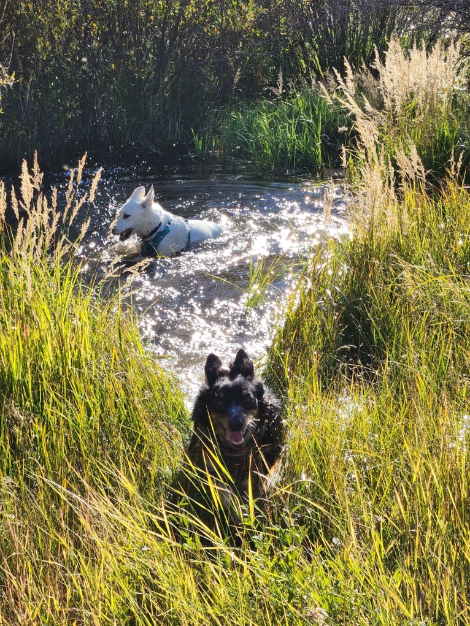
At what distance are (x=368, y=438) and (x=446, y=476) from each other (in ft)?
1.50

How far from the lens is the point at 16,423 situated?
9.40 ft

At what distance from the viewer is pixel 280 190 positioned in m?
8.59

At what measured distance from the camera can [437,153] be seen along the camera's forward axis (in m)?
6.36

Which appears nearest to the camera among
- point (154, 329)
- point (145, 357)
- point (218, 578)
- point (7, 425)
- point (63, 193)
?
point (218, 578)

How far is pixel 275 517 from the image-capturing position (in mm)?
2537

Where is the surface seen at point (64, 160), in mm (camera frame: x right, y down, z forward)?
(-2945, -2632, 10453)

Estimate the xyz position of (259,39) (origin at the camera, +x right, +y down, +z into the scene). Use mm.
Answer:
(476, -5373, 11867)

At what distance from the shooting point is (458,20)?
30.7ft

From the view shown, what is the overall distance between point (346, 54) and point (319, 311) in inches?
352

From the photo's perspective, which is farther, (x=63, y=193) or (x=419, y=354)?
(x=63, y=193)

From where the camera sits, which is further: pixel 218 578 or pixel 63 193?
pixel 63 193

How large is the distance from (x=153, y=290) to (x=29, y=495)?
3563mm

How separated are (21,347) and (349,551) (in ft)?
6.11

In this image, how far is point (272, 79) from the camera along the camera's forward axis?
40.0 feet

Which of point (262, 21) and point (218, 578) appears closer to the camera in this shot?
point (218, 578)

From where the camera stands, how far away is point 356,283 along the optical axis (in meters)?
4.22

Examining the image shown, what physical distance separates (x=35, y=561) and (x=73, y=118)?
9.83 meters

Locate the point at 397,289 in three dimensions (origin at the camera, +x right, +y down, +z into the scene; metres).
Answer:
(1.09, -0.16, 4.08)

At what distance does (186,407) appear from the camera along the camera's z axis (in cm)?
358

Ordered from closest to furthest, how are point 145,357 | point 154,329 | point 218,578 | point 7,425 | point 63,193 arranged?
1. point 218,578
2. point 7,425
3. point 145,357
4. point 154,329
5. point 63,193

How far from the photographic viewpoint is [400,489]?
239 centimetres

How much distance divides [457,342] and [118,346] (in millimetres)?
1972
